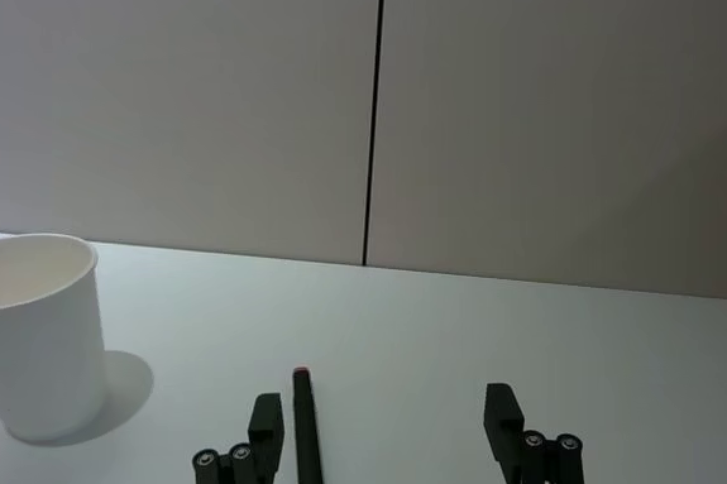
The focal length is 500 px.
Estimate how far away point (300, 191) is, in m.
0.514
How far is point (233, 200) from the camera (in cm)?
52.3
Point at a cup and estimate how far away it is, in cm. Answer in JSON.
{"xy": [37, 336], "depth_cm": 28.1}
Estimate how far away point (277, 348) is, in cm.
42.6
